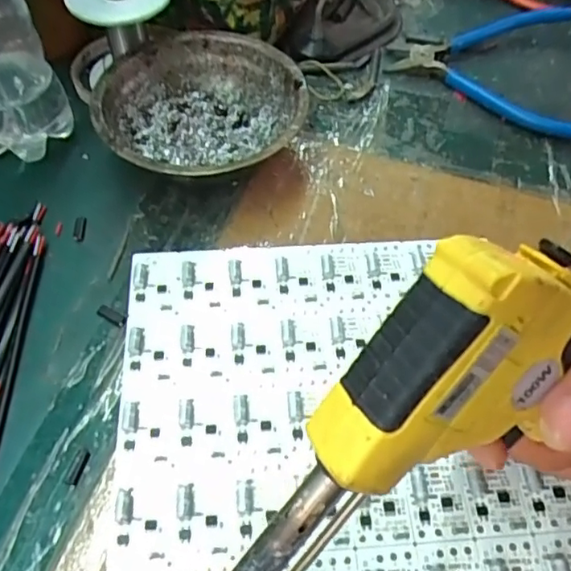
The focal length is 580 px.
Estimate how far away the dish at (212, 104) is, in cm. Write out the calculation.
Edges: (89, 104), (308, 104)
Actual size: about 13.8 cm
Size in pixels = 308 - 89 = 219 px
Distance from the camera = focal length * actual size / size in pixels = 580 * 13.8 / 219 = 36.5 cm
